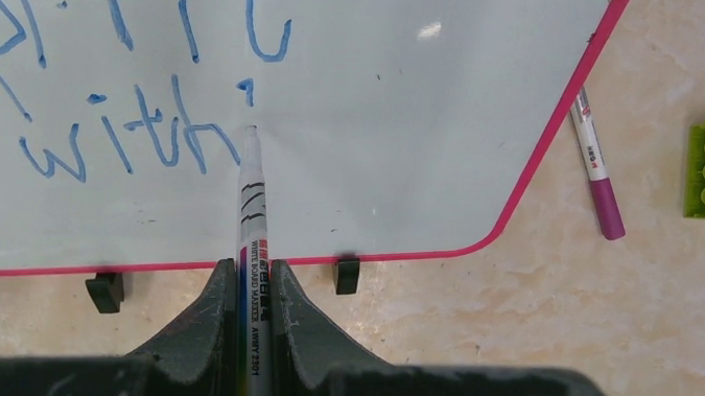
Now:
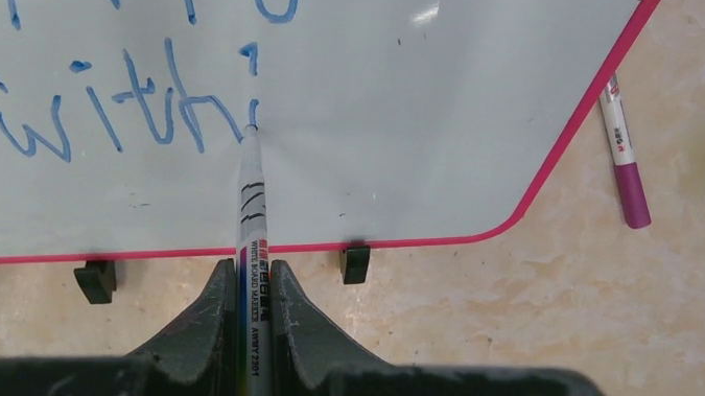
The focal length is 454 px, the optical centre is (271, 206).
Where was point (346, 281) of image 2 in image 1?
[338, 292]
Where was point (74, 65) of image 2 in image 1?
[91, 98]
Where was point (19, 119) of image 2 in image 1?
[40, 144]
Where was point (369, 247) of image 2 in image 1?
[359, 260]
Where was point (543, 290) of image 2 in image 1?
[526, 299]
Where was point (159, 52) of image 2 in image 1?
[166, 86]
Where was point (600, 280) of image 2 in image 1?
[580, 289]
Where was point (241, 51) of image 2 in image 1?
[239, 86]
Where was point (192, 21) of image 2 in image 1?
[196, 60]
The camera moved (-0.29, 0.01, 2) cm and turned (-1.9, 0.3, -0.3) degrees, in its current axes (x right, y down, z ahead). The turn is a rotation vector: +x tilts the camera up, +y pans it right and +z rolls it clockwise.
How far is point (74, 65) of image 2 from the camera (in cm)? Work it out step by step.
Same point in image 1: (91, 98)
Lens distortion: small
Corrected for the turn = (91, 98) rotated by (1.9, -0.3, 0.3) degrees = (87, 81)
Shift in y = 81 - 65 = 16 px
Pixels from centre = 81 - 206 = -125 px
Depth = (focal length * move down - pixels from centre * move ahead) / shift = (454 * 0.01 - (-125) * 2) / 16 = (4.54 - (-250)) / 16 = 254.54 / 16 = 15.9 cm
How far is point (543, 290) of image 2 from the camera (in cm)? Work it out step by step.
Same point in image 1: (526, 299)
Lens distortion: small
Corrected for the turn = (526, 299) rotated by (1.9, -0.3, 0.3) degrees = (521, 284)
Shift in x = 521 - 543 = -22 px
Pixels from centre = 521 - 271 = 250 px
Depth = (focal length * move right - pixels from centre * move ahead) / shift = (454 * (-0.29) - 250 * 2) / (-22) = (-131.66 - 500) / (-22) = -631.66 / (-22) = 28.7 cm
